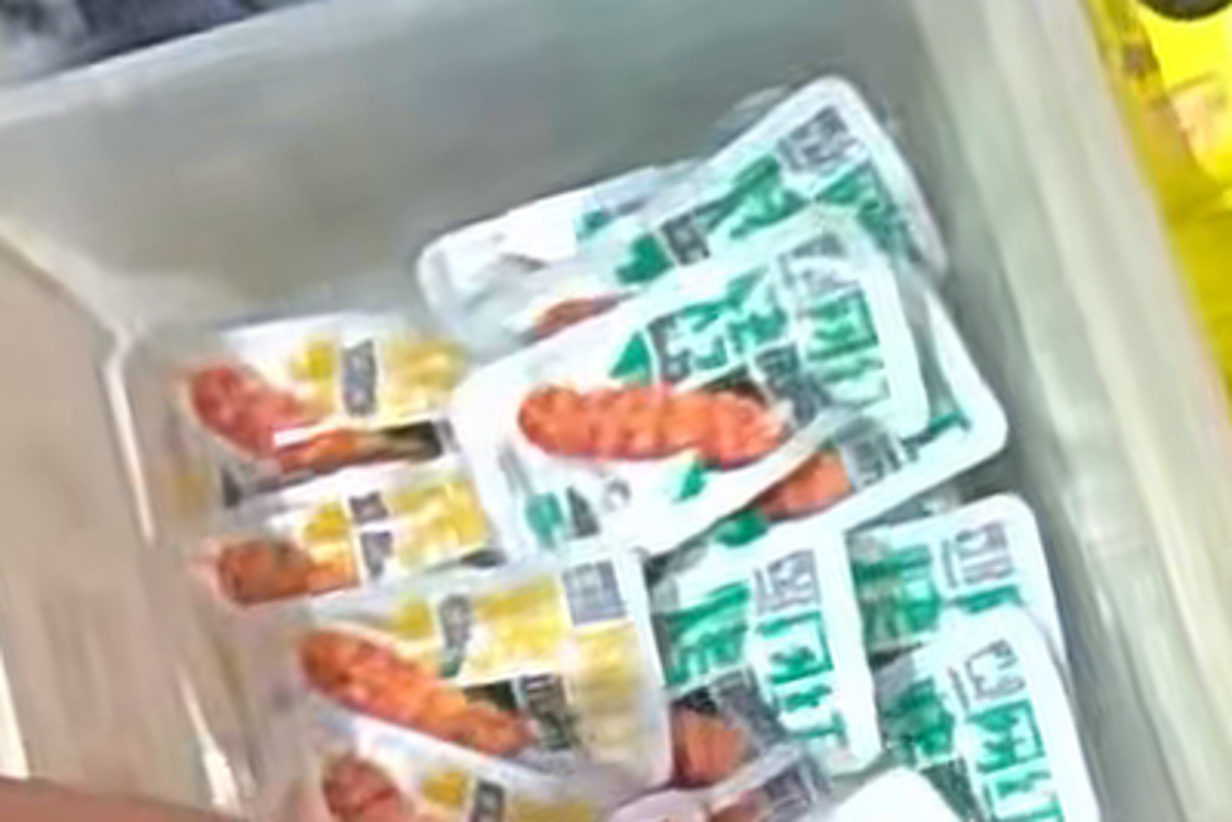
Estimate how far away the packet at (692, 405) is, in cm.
66.7
